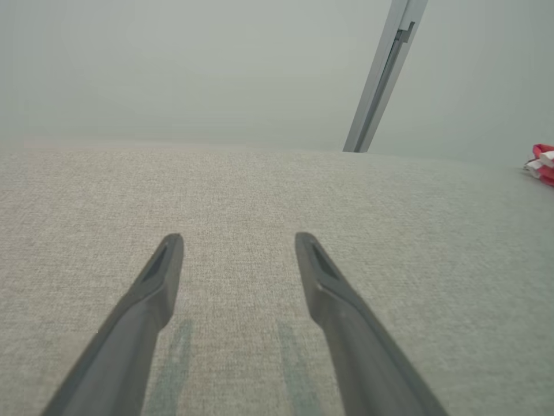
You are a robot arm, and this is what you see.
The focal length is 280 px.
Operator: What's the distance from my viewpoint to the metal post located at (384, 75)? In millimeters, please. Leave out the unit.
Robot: 607
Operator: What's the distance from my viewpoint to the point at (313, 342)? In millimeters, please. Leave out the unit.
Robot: 132
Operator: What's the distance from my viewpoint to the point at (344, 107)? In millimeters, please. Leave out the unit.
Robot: 622
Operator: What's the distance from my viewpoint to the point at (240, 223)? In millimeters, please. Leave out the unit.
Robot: 194
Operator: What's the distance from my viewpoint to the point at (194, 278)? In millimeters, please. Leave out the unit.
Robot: 149
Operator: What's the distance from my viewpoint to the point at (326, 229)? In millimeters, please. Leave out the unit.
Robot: 205
